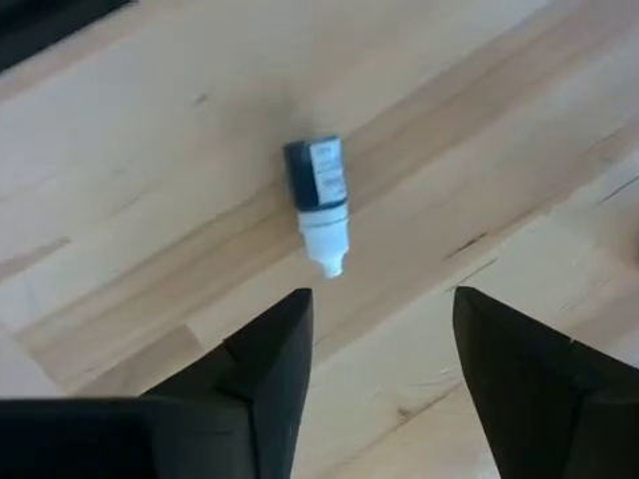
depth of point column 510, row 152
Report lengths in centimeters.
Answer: 17.0 centimeters
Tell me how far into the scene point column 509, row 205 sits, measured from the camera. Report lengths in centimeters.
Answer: 17.4 centimeters
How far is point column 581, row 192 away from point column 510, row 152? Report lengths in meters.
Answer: 0.039 meters
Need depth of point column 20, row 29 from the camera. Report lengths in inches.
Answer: 5.4 inches
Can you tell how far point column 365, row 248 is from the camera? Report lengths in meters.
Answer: 0.167 meters
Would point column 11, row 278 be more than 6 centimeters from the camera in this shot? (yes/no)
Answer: Yes
